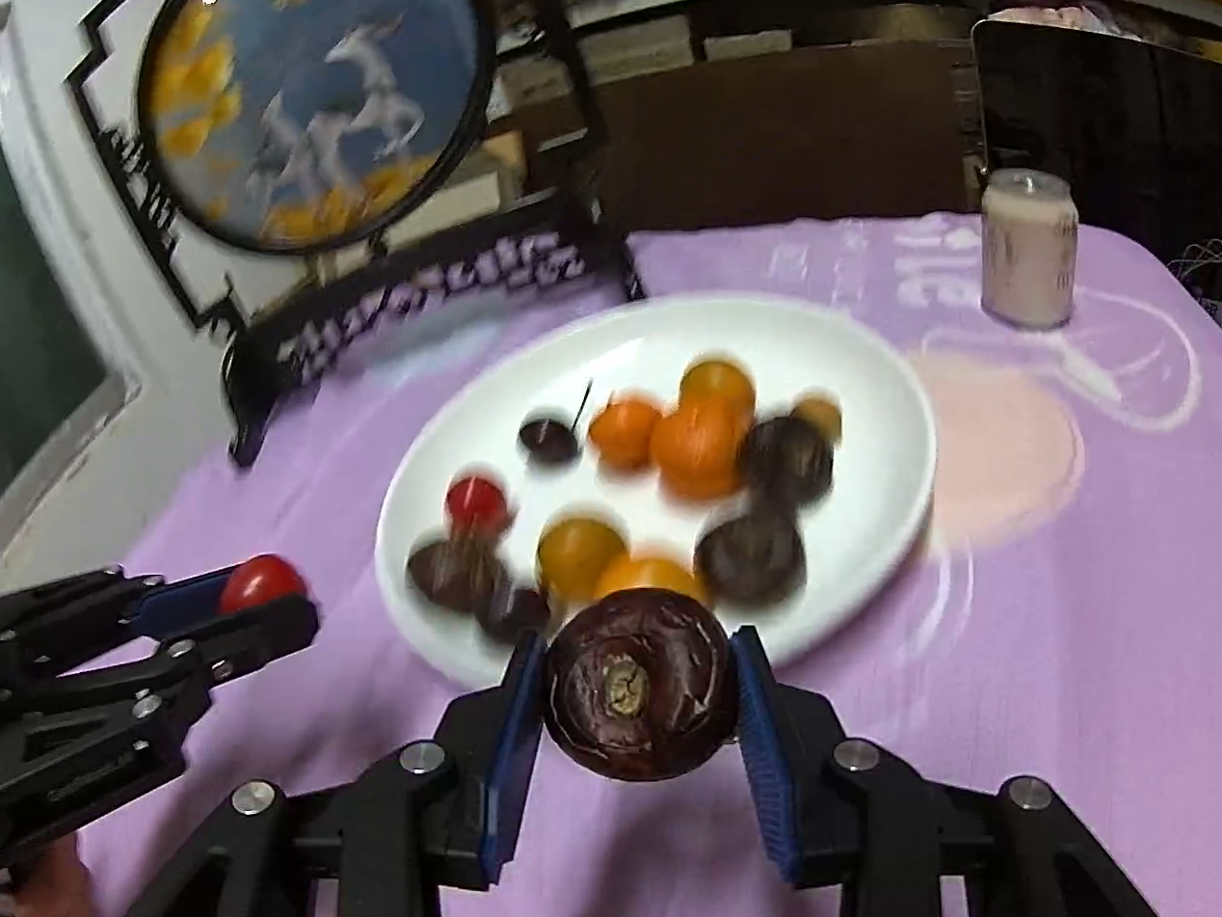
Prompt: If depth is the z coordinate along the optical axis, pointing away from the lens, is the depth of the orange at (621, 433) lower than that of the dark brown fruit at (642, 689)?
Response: No

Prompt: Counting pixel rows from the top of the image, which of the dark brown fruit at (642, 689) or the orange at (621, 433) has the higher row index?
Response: The dark brown fruit

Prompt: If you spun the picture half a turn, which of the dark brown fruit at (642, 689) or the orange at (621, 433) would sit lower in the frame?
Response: The orange

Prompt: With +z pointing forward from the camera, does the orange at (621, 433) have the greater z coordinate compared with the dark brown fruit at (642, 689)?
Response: Yes

